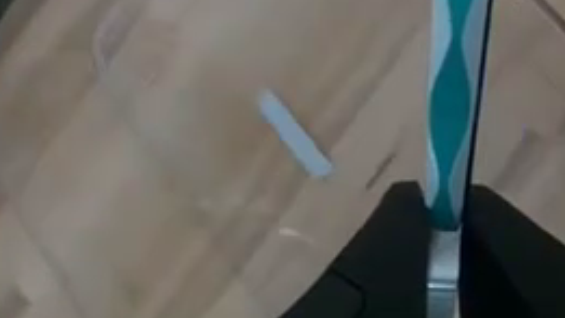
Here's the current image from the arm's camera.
Does the gap between the lens and the surface at column 537, row 96 exceed 50 centimetres? True or false? False
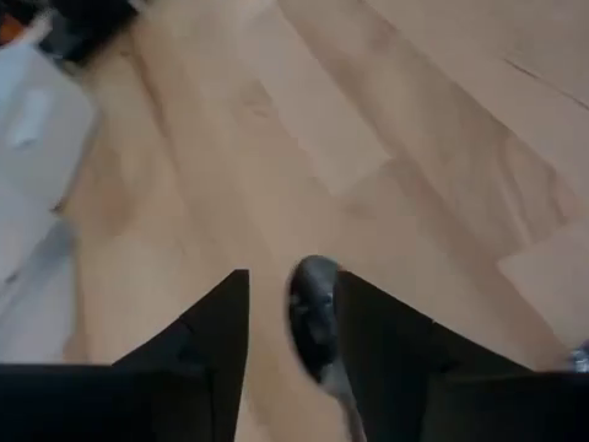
Does the gap between the lens and the surface at column 92, row 145 exceed 20 centimetres? True or false? True
